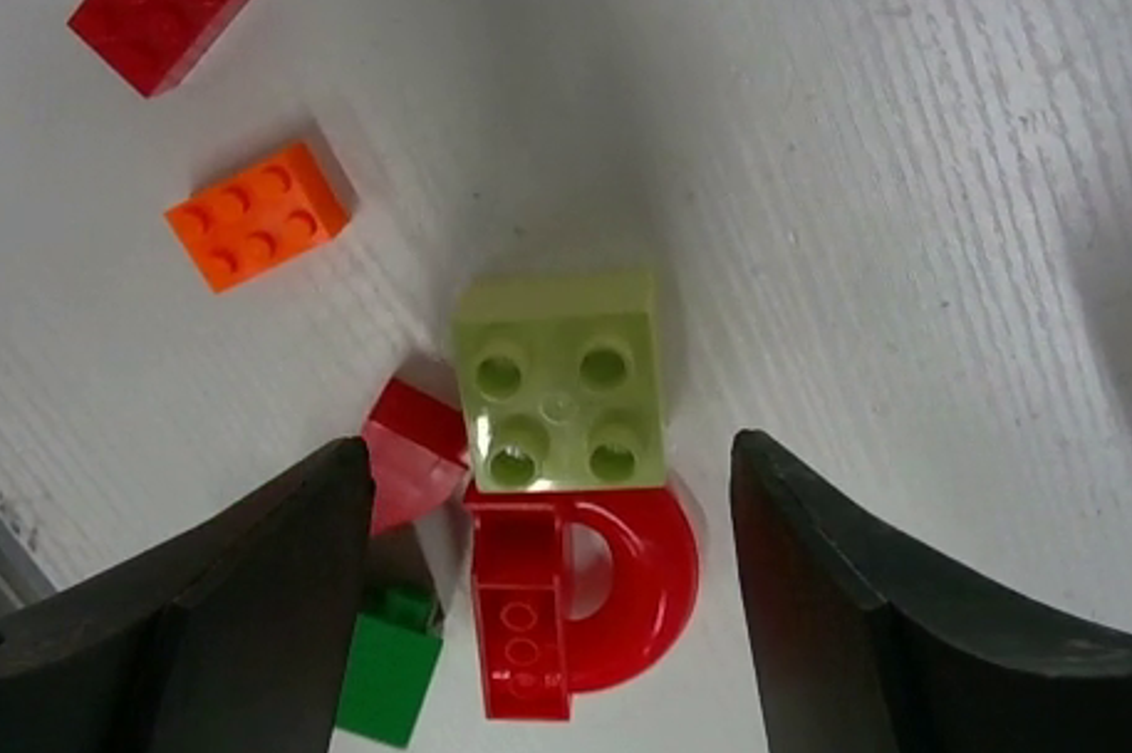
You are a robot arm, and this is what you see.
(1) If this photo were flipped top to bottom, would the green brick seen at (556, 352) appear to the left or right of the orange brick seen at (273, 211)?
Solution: Right.
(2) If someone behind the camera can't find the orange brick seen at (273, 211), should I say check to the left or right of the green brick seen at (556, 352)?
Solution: Left.
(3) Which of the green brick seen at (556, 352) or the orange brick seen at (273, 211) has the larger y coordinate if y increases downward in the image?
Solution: The green brick.
